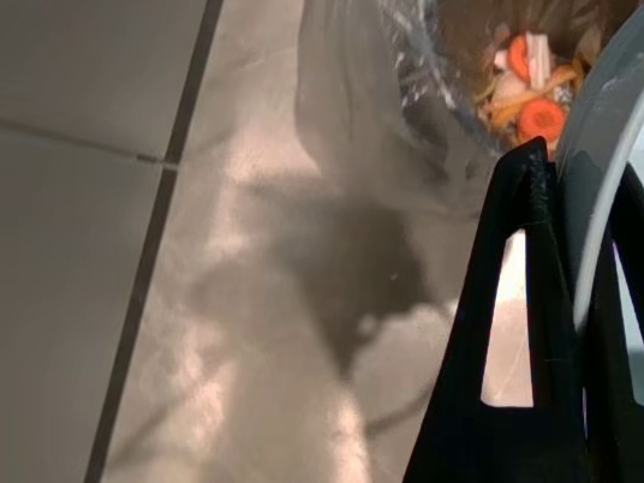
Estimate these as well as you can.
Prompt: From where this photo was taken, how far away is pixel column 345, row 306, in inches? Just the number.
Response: 26.3

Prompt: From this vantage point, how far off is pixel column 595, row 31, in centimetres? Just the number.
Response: 52.4

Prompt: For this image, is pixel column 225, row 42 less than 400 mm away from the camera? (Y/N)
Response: N.

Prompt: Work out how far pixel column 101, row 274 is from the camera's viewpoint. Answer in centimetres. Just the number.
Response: 55.6

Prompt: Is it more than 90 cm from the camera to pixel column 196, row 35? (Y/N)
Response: N.

